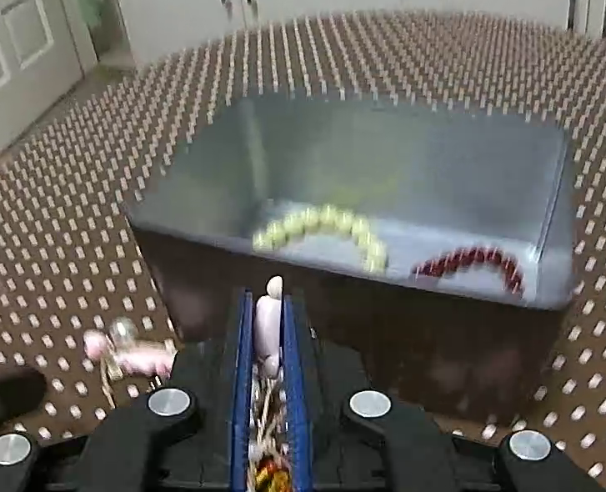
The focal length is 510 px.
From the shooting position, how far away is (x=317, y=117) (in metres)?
0.218

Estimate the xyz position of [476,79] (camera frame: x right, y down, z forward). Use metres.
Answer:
(0.129, -0.118, 0.349)

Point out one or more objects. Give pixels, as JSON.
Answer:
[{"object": "green bead bracelet", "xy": [324, 223]}, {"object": "red bead bracelet", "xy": [470, 267]}]

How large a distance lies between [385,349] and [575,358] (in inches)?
3.39

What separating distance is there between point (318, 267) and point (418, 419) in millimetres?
71

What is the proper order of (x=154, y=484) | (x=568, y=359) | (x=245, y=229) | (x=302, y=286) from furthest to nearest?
(x=245, y=229) > (x=568, y=359) > (x=302, y=286) > (x=154, y=484)

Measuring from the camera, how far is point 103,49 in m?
2.283

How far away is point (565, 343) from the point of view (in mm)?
187

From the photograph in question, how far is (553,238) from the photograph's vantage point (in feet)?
0.549

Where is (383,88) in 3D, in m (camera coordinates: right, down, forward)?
(0.059, -0.110, 0.351)

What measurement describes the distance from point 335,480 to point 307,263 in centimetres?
8.1

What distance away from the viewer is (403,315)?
0.143 meters

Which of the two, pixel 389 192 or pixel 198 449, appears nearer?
pixel 198 449

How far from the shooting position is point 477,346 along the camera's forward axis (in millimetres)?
142

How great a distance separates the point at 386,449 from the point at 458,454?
0.046ft

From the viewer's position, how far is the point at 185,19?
1.163 meters

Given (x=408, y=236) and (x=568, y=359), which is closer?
(x=568, y=359)

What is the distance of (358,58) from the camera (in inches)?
15.40
